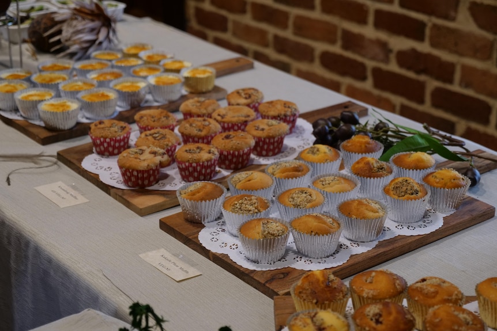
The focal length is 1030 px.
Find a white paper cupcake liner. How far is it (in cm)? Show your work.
Position in the image: (200, 206)
Edges: (179, 204), (220, 208)
Size in the image = sqrt((220 - 179)**2 + (208 - 204)**2) = 41 px
True size ~ 5.8 cm
Distance from the camera = focal length * true size / size in the image = 1030 * 5.8 / 41 = 145.7 cm
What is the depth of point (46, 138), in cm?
177.2
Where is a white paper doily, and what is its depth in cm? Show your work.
Position in the image: (173, 174)
Edges: (85, 168), (313, 141)
Size in the image = sqrt((313 - 85)**2 + (168 - 141)**2) = 230 px
True size ~ 37.2 cm
Distance from the camera = focal length * true size / size in the image = 1030 * 37.2 / 230 = 166.6 cm
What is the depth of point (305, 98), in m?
2.011
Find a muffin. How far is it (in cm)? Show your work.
Position in the image: (320, 292)
Edges: (290, 289), (349, 295)
Size in the image = sqrt((349 - 290)**2 + (295 - 289)**2) = 59 px
True size ~ 7.0 cm
Distance from the camera = focal length * true size / size in the image = 1030 * 7.0 / 59 = 122.2 cm
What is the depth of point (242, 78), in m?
2.154
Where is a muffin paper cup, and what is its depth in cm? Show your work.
Position in the image: (316, 243)
Edges: (295, 242), (338, 243)
Size in the image = sqrt((338 - 295)**2 + (243 - 242)**2) = 43 px
True size ~ 5.6 cm
Distance from the camera = focal length * true size / size in the image = 1030 * 5.6 / 43 = 134.1 cm
